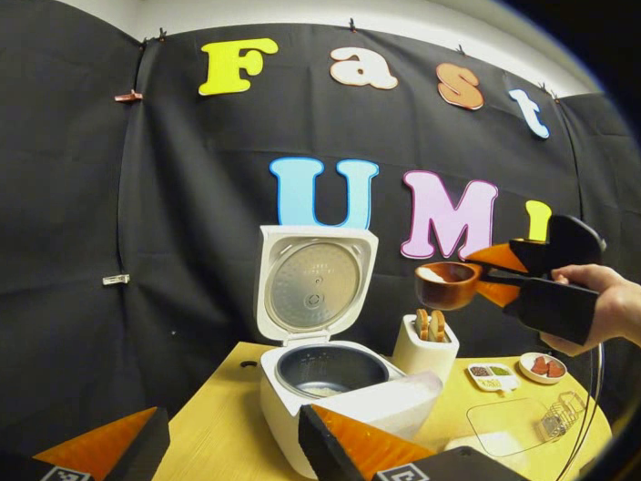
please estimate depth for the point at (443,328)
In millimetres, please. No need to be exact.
Around 625mm.

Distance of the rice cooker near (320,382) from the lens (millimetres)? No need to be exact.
Around 565mm.

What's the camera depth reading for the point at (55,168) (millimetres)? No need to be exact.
Around 513mm.

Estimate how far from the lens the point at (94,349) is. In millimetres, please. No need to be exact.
Around 610mm.

